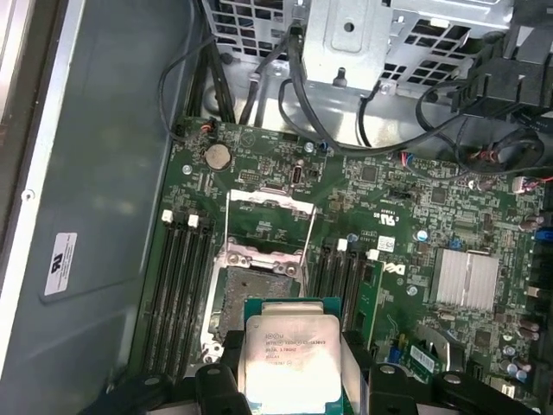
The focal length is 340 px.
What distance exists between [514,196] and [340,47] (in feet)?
0.63

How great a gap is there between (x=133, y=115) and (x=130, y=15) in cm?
5.6

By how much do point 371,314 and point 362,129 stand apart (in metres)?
0.15

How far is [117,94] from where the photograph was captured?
0.19 metres

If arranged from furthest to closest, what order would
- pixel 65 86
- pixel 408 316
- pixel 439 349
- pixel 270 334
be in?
pixel 408 316, pixel 439 349, pixel 270 334, pixel 65 86

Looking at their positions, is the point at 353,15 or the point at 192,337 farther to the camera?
the point at 192,337

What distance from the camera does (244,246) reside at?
0.861 ft

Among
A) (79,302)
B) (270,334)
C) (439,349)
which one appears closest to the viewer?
(270,334)

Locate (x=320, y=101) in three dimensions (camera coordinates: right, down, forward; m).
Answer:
(0.040, -0.095, 0.297)

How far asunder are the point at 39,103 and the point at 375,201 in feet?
0.75

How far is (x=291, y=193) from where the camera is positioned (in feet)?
0.91

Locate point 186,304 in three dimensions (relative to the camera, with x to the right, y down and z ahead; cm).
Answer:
(-7.0, 7.4, 27.3)

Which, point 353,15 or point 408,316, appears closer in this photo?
point 353,15

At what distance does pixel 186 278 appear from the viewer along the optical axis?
271 millimetres

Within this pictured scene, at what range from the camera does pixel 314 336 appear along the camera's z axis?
15.6 centimetres

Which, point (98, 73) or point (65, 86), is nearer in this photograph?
point (65, 86)

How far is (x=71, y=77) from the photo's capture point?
5.35 inches

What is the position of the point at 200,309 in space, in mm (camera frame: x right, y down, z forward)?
(-58, 78, 273)

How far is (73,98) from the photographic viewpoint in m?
0.15

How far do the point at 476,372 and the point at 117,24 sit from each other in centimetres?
33.4

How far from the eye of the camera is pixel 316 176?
0.905 feet

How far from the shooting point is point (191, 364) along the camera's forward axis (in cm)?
27.1

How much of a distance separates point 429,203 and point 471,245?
0.156ft
